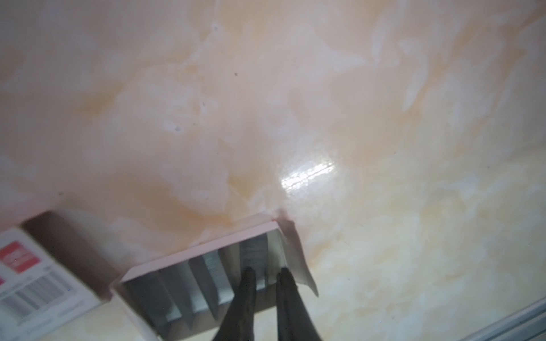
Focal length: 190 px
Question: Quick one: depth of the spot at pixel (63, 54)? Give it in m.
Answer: 0.060 meters, roughly.

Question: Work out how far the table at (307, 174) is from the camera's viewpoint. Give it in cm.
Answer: Somewhere near 8.7 centimeters.

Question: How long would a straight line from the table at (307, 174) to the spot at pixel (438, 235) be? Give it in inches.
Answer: ~3.7 inches

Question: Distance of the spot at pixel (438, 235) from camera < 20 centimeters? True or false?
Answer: true

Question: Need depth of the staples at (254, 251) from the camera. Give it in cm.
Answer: The depth is 8.9 centimeters.

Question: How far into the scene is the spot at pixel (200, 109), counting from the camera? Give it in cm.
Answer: About 7.2 centimeters from the camera.

